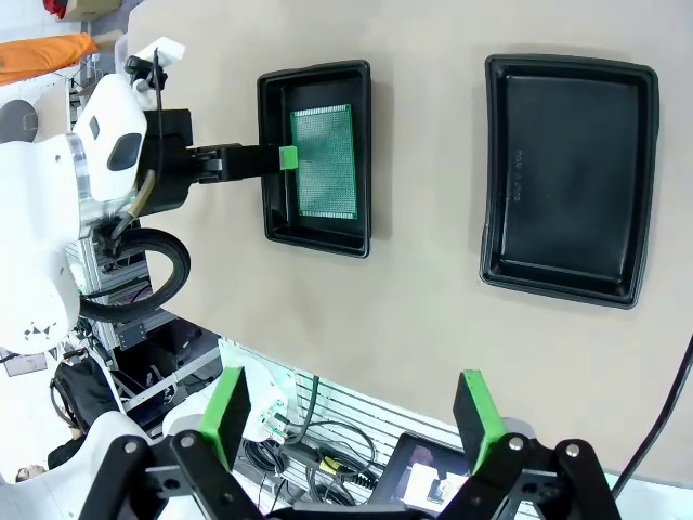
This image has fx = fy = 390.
the BCB seen at (325, 163) depth (from camera) ... 16 inches.
3D dist the BCB seen at (325, 163) to the surface at (584, 384) ... 14 inches.
the surface at (387, 470) ↔ the surface at (463, 340) distance ... 14 inches.
true distance the surface at (613, 317) to the surface at (43, 122) ... 80 inches.
